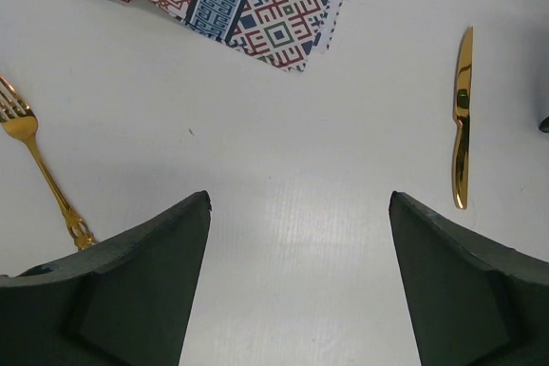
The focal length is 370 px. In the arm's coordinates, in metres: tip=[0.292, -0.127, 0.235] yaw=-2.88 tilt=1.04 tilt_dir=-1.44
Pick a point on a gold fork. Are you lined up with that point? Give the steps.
Gold fork: pixel (17, 118)
Where the gripper would land, going straight down: (252, 204)
Offset right in the picture ≈ -0.211 m
Offset up in the picture ≈ 0.075 m
Picture right, in the arm's axes = (cos(yaw), sin(yaw)) = (cos(-2.88), sin(-2.88)) = (-0.966, -0.259)
Picture up, in the arm's axes = (-sin(yaw), cos(yaw)) = (0.259, -0.966)
Move = offset right * picture right + offset up * picture up = -0.211 * (-0.966, -0.259) + 0.075 * (0.259, -0.966) = (0.223, -0.018) m
Target = tip + move = (0.292, -0.127) + (0.223, -0.018) = (0.515, -0.145) m
Length of the move = sqrt(0.223^2 + (-0.018)^2) = 0.224 m
Lined up (within 0.02 m)? 0.224 >= 0.02, so no
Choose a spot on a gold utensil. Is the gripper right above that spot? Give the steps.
Gold utensil: pixel (464, 61)
Where the gripper would land, going straight down: (252, 204)
Offset right in the picture ≈ 0.243 m
Offset up in the picture ≈ 0.166 m
Picture right, in the arm's axes = (cos(yaw), sin(yaw)) = (cos(-2.88), sin(-2.88)) = (-0.966, -0.259)
Picture up, in the arm's axes = (-sin(yaw), cos(yaw)) = (0.259, -0.966)
Move = offset right * picture right + offset up * picture up = 0.243 * (-0.966, -0.259) + 0.166 * (0.259, -0.966) = (-0.192, -0.223) m
Target = tip + move = (0.292, -0.127) + (-0.192, -0.223) = (0.100, -0.350) m
Length of the move = sqrt((-0.192)^2 + (-0.223)^2) = 0.294 m
Lined up (within 0.02 m)? 0.294 >= 0.02, so no
